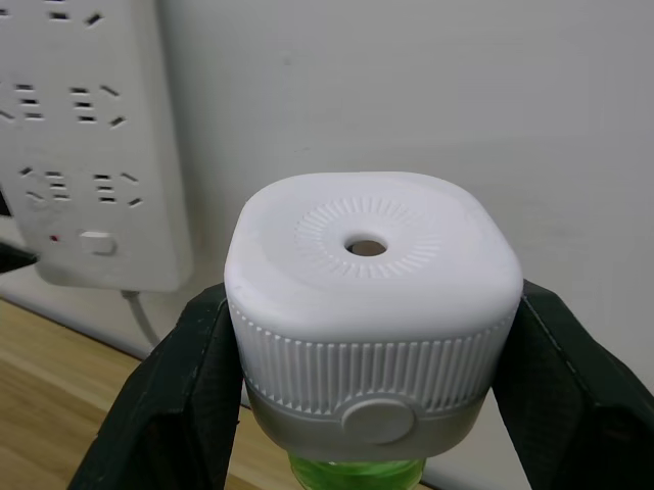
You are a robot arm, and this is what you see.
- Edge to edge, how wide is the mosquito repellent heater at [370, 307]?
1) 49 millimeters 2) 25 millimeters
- 1
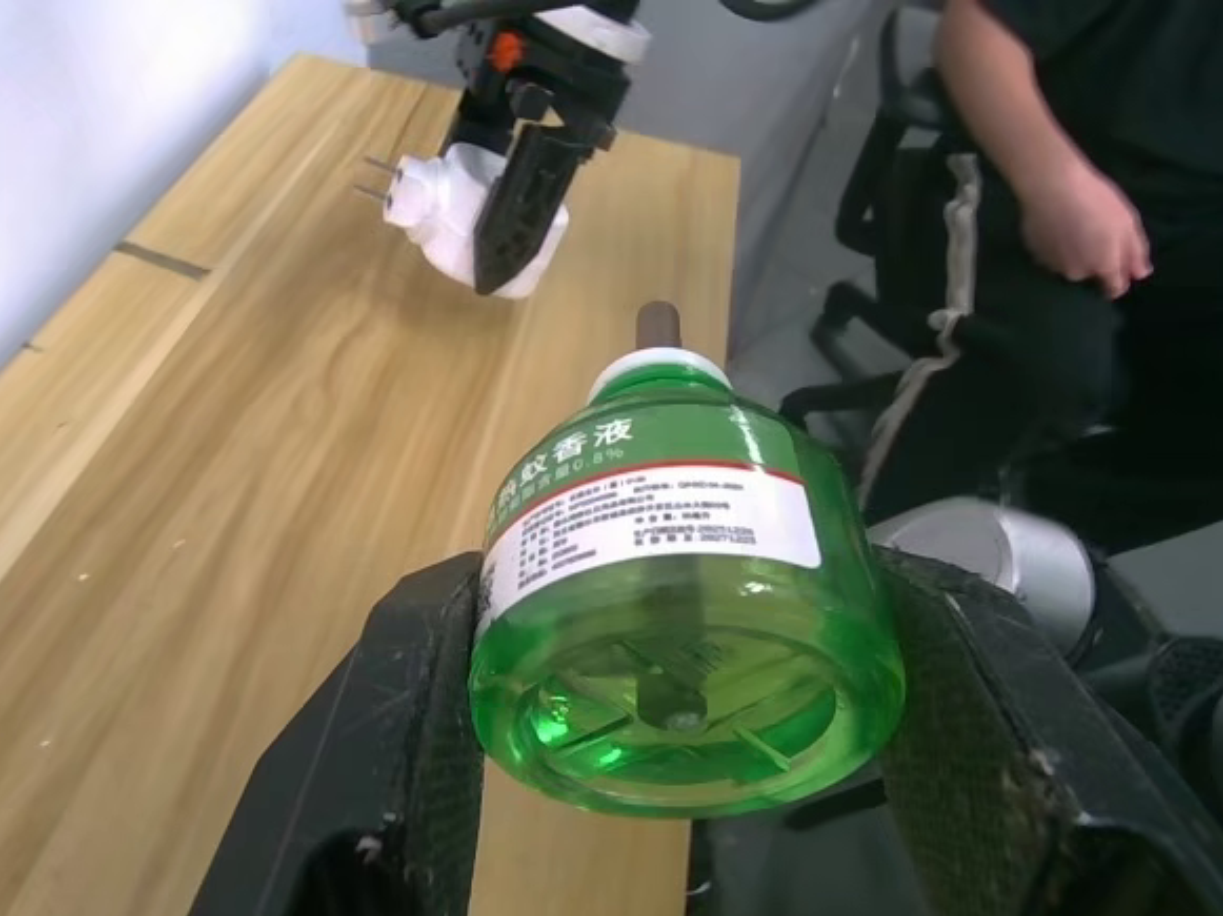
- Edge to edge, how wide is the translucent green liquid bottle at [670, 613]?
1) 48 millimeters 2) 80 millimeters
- 1
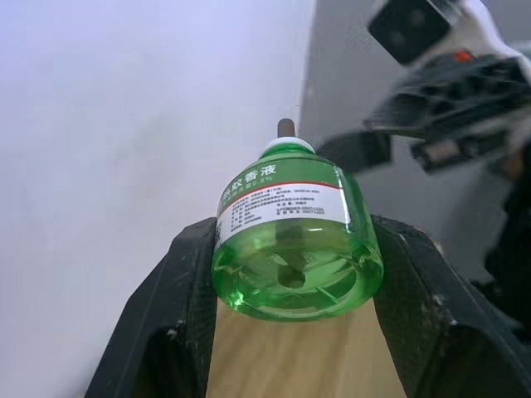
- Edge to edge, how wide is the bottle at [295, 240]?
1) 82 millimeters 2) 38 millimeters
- 2
